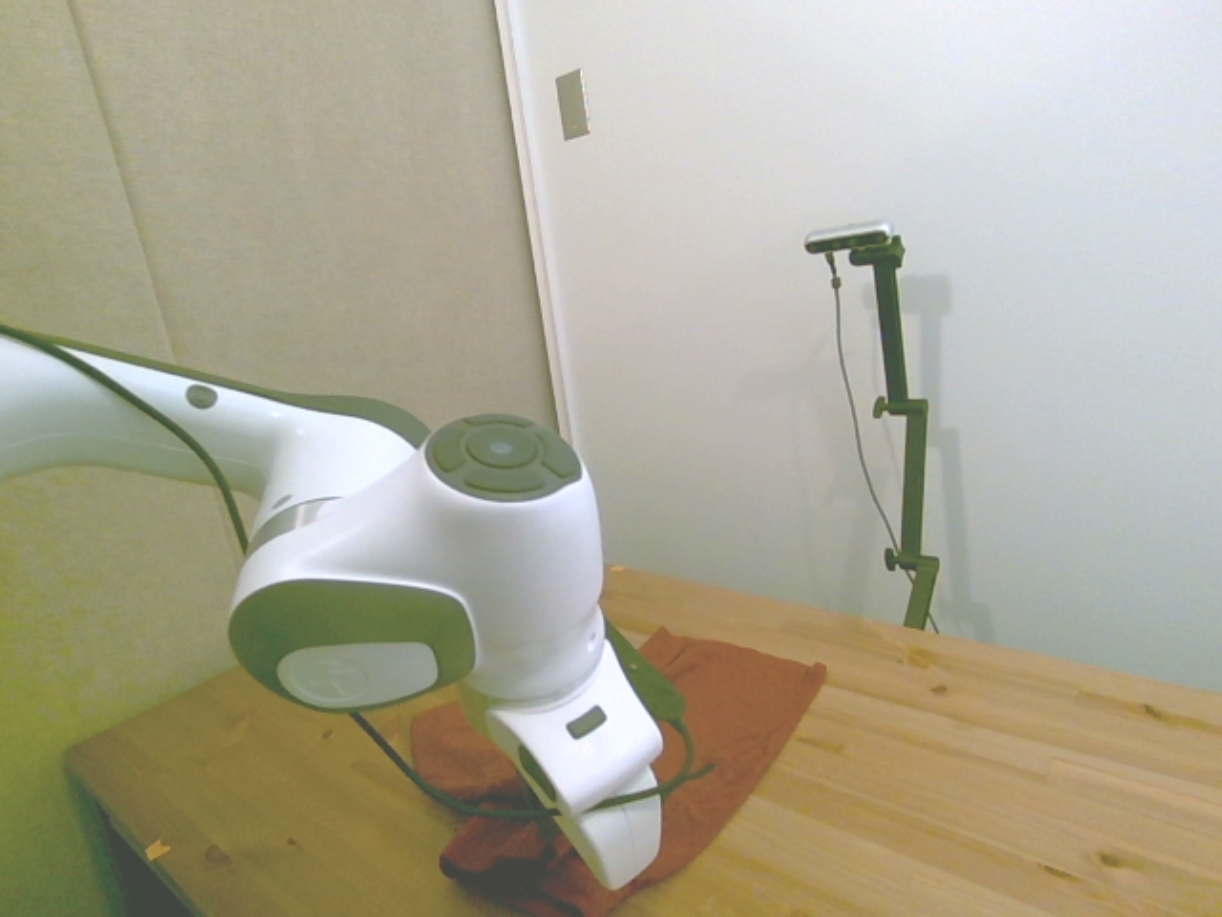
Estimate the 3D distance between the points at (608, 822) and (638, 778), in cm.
2.7
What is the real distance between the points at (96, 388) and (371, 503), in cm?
15.0
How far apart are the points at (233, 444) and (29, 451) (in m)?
0.09
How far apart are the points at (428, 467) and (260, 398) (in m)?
0.15
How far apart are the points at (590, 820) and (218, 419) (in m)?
0.28
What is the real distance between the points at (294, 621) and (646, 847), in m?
0.23
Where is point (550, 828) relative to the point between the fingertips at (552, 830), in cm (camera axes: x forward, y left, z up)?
-3.1, -0.1, 1.6
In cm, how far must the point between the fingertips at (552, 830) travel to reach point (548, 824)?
4.5
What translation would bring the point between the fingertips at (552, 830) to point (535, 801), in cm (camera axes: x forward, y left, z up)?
-3.8, 0.9, 3.8
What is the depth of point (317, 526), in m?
0.35
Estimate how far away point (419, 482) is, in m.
0.33
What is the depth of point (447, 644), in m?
0.34
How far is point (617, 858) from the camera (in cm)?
40.5
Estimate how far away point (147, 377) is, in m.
0.38
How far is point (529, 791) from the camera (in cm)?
52.1
